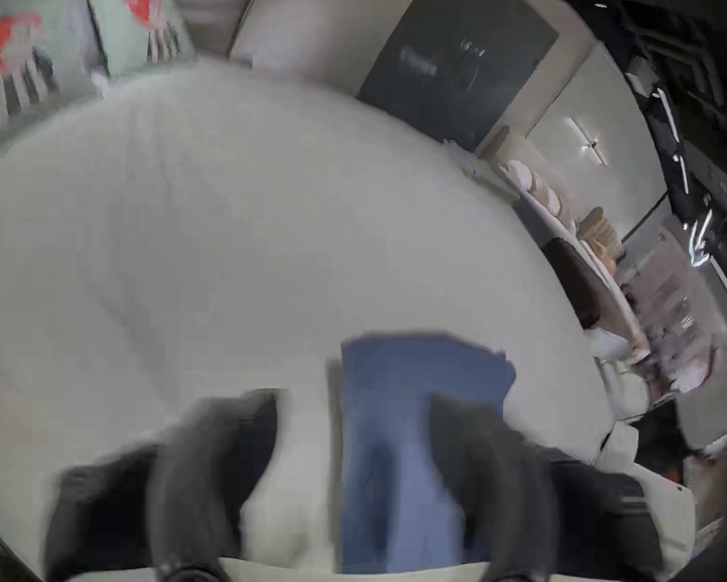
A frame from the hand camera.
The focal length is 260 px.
- distance from pixel (295, 450) to pixel (400, 223) (cm): 33.8
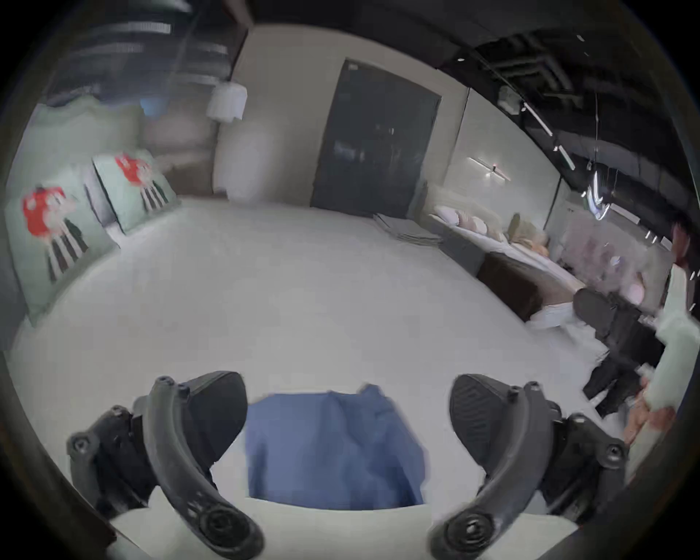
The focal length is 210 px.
- distance from pixel (372, 444) to pixel (434, 186) (cm): 309.1
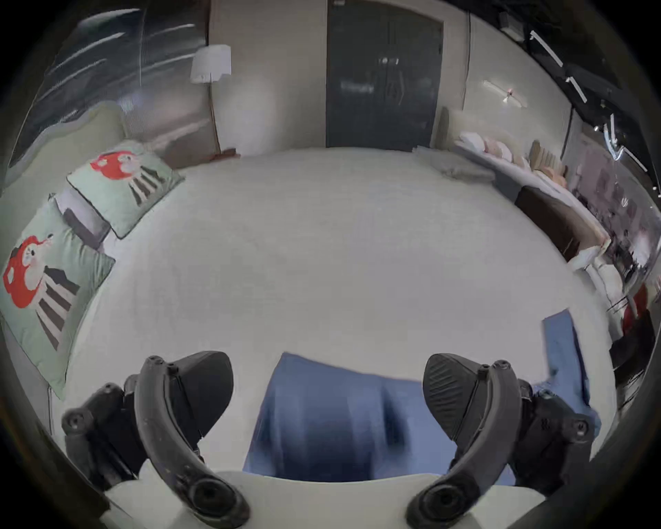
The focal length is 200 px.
- distance from pixel (368, 317) to pixel (287, 376) (cm): 12.5
